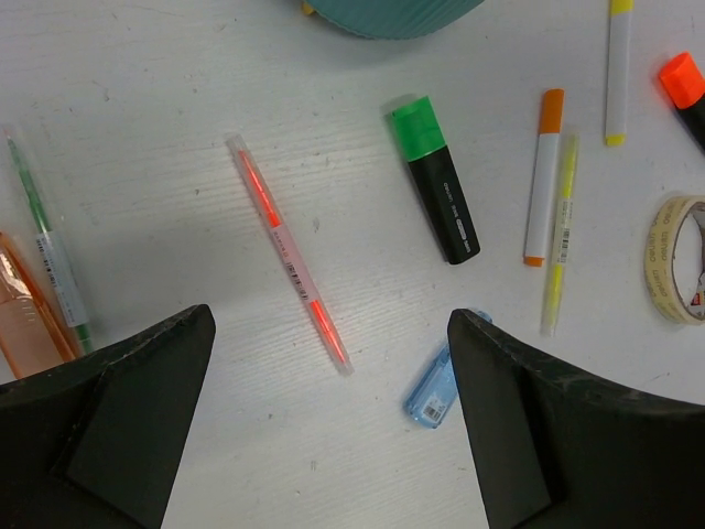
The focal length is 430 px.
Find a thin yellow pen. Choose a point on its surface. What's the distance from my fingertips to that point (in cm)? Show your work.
Where the fingertips would meet: pixel (328, 317), depth ≈ 14.9 cm
Thin yellow pen: pixel (564, 208), depth ≈ 30.9 cm
Forward = object depth − fingertip depth = 30.9 − 14.9 = 16.0 cm
Right of the fingertips ≈ 16.4 cm
Down from the fingertips ≈ -6.0 cm
Straight-line distance = √(forward² + right² + down²) = √(16.0² + 16.4² + (-6.0)²) = 23.7 cm
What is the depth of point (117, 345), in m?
0.10
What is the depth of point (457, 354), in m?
0.14
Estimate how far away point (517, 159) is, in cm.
29.9
